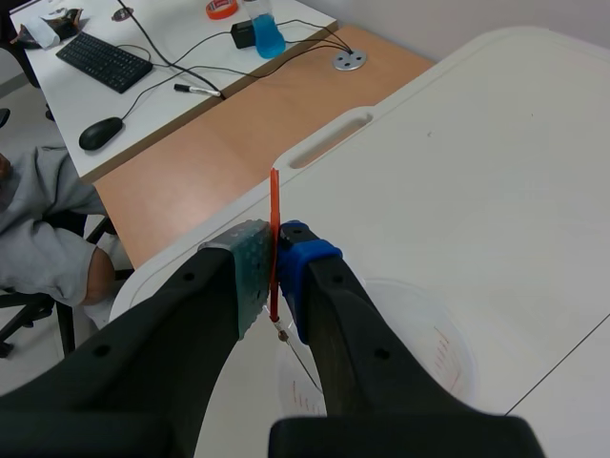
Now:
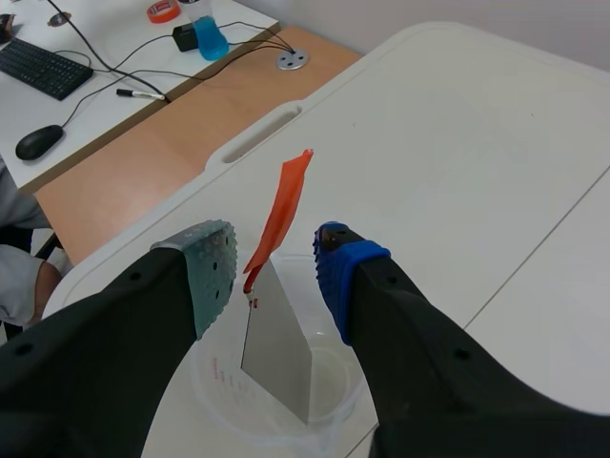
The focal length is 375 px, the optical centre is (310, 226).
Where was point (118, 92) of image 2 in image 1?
[176, 87]
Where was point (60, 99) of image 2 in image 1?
[121, 92]
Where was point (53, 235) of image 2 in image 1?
[104, 221]
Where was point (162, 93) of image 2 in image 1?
[218, 90]
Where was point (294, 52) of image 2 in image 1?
[351, 53]
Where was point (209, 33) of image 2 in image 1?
[267, 31]
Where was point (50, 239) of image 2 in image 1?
[99, 224]
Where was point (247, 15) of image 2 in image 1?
[305, 13]
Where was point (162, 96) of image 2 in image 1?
[218, 93]
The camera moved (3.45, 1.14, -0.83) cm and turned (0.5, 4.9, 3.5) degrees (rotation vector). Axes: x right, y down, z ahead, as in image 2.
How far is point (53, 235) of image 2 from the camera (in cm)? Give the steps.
Match in image 1: (104, 221)
Lens distortion: small
Without the rotation = (104, 221) rotated by (-0.5, -4.9, -3.5) degrees = (60, 238)
Shift in x = 60 - 53 = 7 px, too small to triangulate
Estimated depth ≈ 149.5 cm
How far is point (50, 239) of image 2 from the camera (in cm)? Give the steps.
Match in image 1: (99, 224)
Lens distortion: small
Without the rotation = (99, 224) rotated by (-0.5, -4.9, -3.5) degrees = (55, 242)
Shift in x = 55 - 50 = 5 px, too small to triangulate
Estimated depth ≈ 147.9 cm
